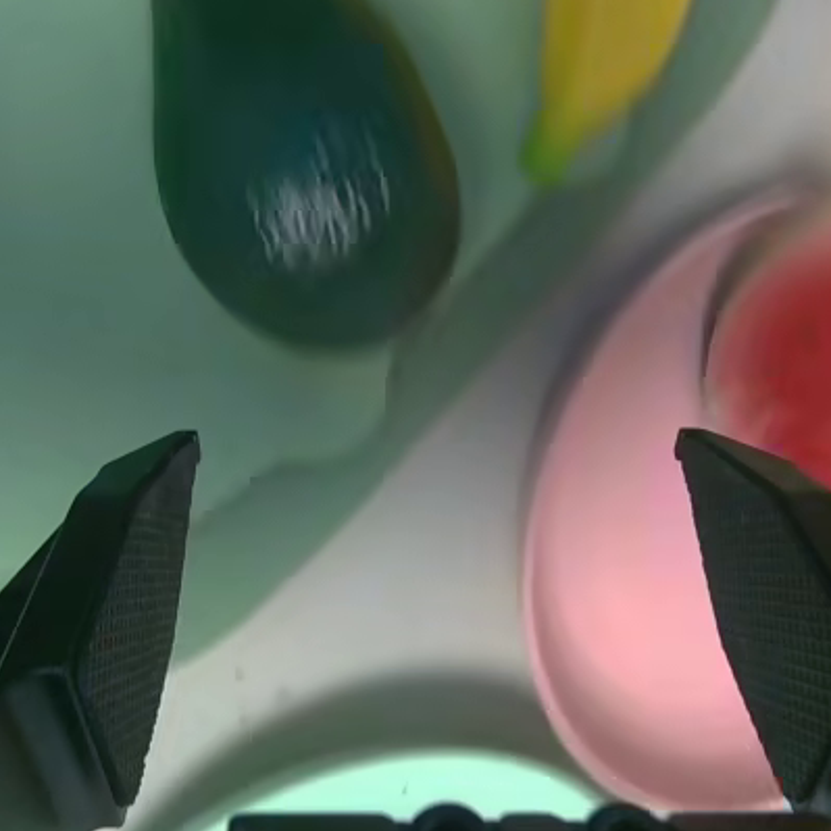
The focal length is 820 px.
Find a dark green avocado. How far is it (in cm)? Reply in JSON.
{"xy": [307, 171], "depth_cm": 14.4}
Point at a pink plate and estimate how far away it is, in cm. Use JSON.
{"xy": [640, 696], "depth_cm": 23.9}
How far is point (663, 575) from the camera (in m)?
0.24
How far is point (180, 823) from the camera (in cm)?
20.7
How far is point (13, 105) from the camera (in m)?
0.17
